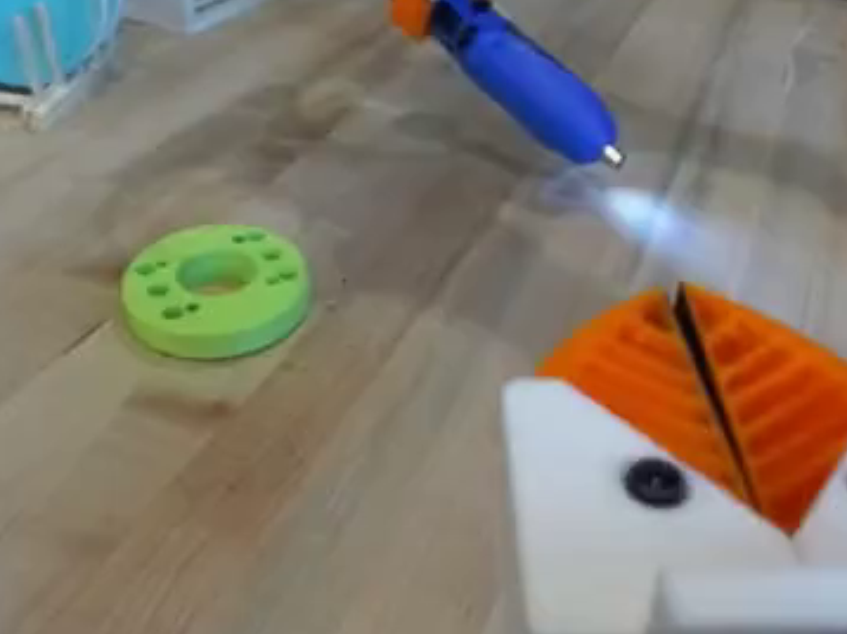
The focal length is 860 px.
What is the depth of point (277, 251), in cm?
44.4
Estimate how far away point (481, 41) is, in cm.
52.9
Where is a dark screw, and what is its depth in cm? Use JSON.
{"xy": [654, 479], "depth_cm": 11.8}
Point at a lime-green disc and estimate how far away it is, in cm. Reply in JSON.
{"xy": [218, 280], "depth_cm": 44.3}
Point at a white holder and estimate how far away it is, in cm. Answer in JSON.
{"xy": [55, 95], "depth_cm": 57.4}
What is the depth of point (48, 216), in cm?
49.1
